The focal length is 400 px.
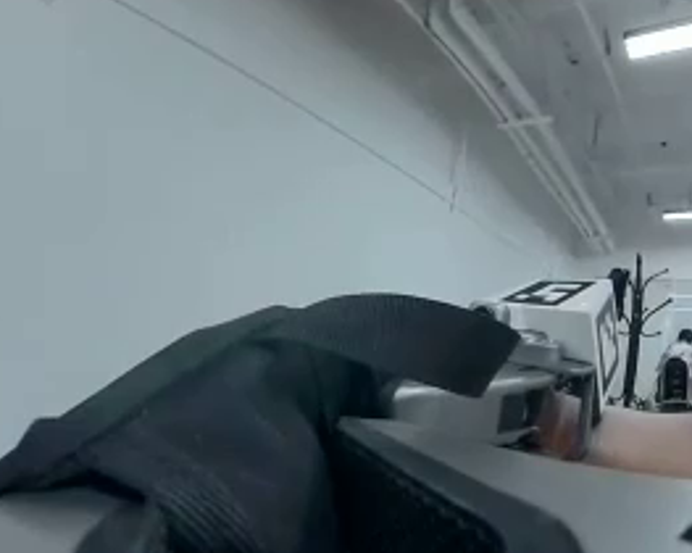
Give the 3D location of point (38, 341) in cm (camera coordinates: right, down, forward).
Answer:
(-97.2, 23.9, 106.6)

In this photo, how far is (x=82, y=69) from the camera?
1.06 meters

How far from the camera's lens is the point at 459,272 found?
2973mm

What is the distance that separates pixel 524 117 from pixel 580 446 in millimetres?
2884

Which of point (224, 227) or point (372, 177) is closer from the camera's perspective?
point (224, 227)

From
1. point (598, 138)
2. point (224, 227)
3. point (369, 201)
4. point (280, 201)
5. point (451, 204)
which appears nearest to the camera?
point (224, 227)

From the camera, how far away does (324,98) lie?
6.218 ft

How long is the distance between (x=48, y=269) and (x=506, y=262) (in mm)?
3549

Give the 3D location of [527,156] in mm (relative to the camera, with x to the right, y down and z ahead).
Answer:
(1515, -949, 3063)

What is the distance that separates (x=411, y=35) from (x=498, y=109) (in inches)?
31.31

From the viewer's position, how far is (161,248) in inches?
53.52

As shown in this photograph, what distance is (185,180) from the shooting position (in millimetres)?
1402

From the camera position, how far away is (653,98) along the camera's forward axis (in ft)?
10.52

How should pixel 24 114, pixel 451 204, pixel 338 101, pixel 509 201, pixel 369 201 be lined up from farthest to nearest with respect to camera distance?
pixel 509 201 → pixel 451 204 → pixel 369 201 → pixel 338 101 → pixel 24 114

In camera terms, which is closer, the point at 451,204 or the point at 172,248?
the point at 172,248

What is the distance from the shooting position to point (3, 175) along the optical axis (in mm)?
938

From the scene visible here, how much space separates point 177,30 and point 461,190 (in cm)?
230.6

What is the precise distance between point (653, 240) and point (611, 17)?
358.9 cm

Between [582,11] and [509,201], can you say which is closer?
[582,11]

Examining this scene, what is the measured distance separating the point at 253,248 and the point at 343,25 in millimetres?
1389

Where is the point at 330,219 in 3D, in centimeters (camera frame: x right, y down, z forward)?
(-7.7, -28.2, 197.1)

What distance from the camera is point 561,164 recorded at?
3129 millimetres

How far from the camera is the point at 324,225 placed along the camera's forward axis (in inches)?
76.70
